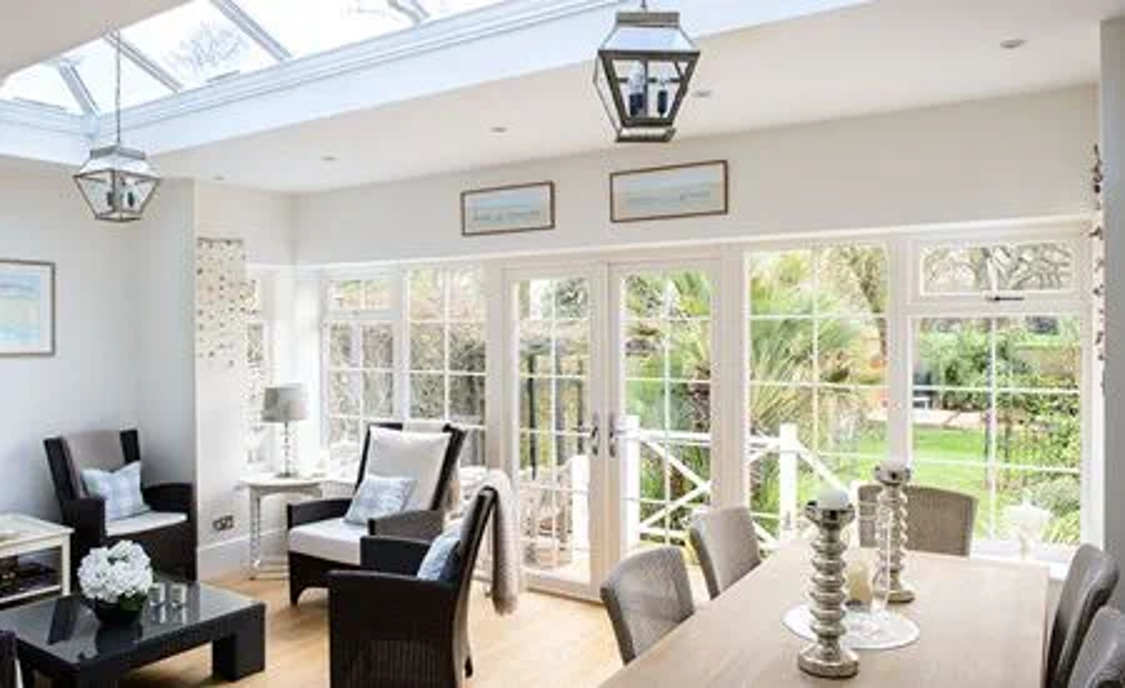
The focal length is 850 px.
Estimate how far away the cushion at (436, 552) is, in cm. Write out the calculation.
Opposite edges: (454, 524), (432, 581)
Real span: about 24.0 cm
Span in pixels = sqrt((454 - 432)^2 + (581 - 524)^2) = 61 px
Distance = focal length * real span / span in pixels = 850 * 24.0 / 61 = 334.4 cm
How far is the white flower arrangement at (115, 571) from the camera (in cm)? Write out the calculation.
Opposite edges: (77, 571), (153, 571)
Real span: about 30.9 cm
Span in pixels = 153 - 77 = 76 px
Distance = focal length * real span / span in pixels = 850 * 30.9 / 76 = 345.6 cm
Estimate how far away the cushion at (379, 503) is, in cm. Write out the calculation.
Opposite edges: (346, 520), (412, 480)
Real span: about 44.1 cm
Span in pixels = sqrt((412 - 346)^2 + (520 - 480)^2) = 77 px
Distance = focal length * real span / span in pixels = 850 * 44.1 / 77 = 486.8 cm
